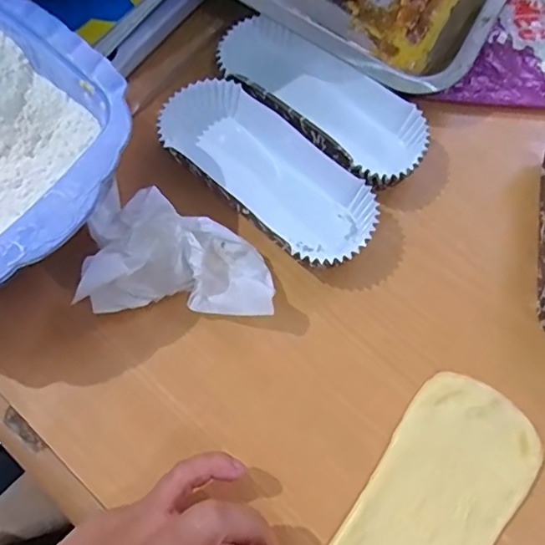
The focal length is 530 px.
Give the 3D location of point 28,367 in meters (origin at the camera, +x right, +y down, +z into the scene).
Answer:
(-0.137, 0.053, 0.300)

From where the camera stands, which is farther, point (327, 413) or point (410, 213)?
point (410, 213)

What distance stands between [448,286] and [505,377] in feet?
0.200

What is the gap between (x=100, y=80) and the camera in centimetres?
28.9

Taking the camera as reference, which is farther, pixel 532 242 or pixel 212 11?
pixel 212 11

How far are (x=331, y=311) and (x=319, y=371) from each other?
1.43 inches

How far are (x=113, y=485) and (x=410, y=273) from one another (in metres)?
0.205

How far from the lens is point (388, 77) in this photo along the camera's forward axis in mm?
343

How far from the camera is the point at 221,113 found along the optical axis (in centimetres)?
35.5

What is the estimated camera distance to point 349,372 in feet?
0.992

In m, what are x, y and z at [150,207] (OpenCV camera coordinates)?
(-0.066, -0.035, 0.289)

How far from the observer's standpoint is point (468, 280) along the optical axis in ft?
1.073

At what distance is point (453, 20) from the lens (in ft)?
1.236

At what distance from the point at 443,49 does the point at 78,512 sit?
0.368 m

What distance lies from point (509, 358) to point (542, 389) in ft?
0.078

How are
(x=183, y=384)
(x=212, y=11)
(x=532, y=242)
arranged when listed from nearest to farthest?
(x=183, y=384), (x=532, y=242), (x=212, y=11)

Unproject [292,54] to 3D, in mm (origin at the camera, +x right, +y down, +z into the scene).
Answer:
(14, -151, 372)

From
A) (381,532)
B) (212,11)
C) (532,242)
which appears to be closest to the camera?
(381,532)

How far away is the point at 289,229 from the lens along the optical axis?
341mm

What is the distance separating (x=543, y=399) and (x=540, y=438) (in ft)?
0.072

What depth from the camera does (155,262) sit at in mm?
295

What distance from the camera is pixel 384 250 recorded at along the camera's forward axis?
13.02 inches

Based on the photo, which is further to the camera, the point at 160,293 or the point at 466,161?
the point at 466,161
